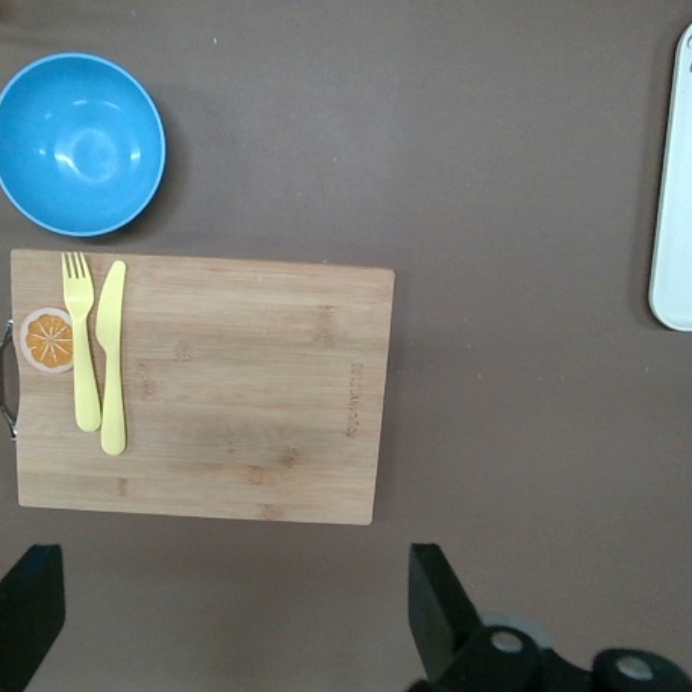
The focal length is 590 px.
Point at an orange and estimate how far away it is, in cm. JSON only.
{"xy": [46, 339], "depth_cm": 50.7}
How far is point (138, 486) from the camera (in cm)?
53.5
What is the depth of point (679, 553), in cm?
55.6
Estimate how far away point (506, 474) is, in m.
0.542
